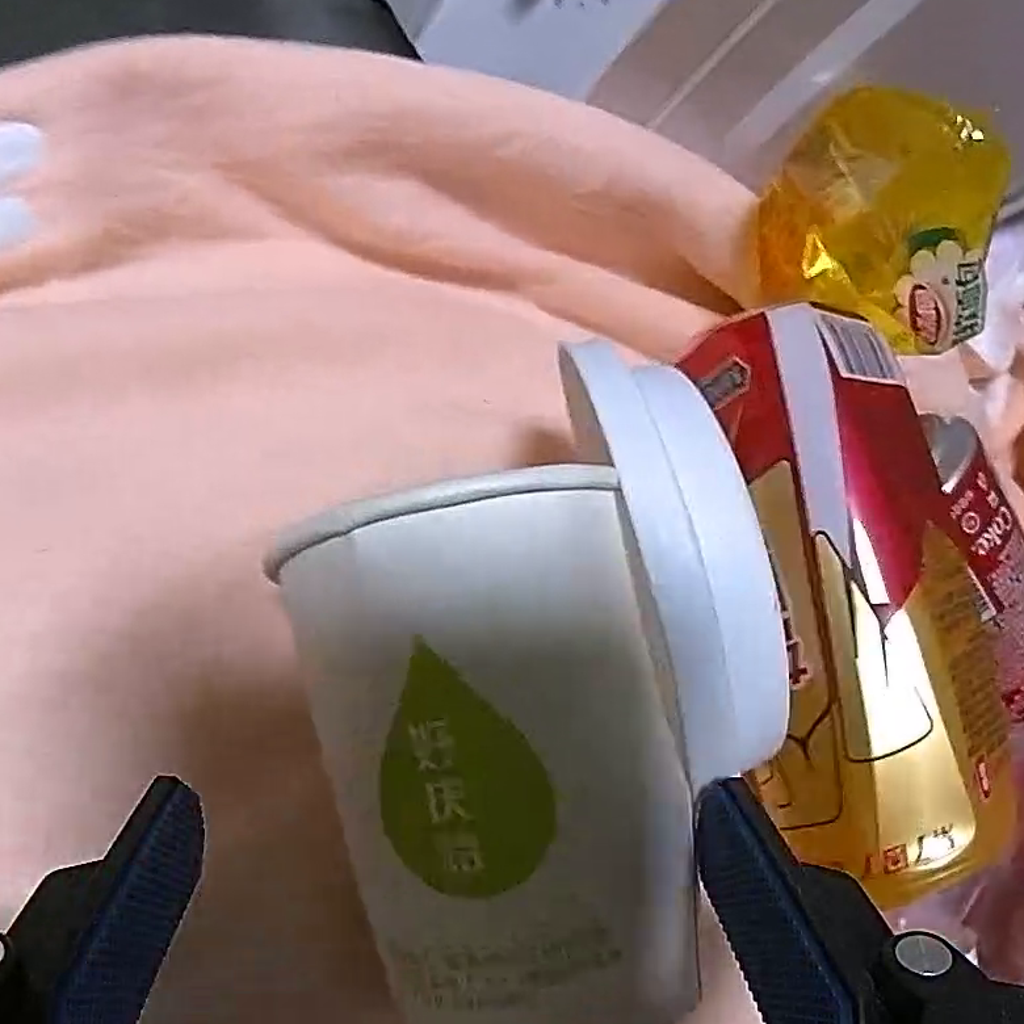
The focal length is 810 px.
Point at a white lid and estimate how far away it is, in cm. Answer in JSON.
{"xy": [695, 545], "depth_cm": 11.0}
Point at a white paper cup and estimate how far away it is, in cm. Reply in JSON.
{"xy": [512, 800], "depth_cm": 10.3}
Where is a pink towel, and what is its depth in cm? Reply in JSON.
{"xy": [104, 314], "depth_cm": 15.2}
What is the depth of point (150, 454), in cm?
14.8
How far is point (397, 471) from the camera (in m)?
0.174
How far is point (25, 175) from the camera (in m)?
0.138
